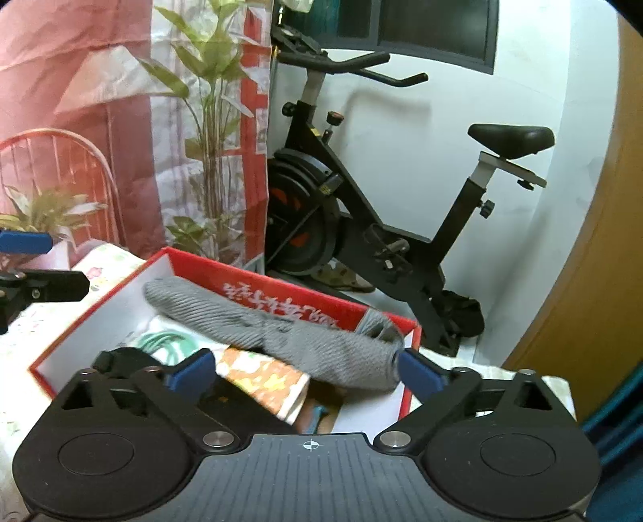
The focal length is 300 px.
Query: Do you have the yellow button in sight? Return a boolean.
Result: False
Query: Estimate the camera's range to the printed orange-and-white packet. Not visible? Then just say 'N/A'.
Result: 10.0 inches.
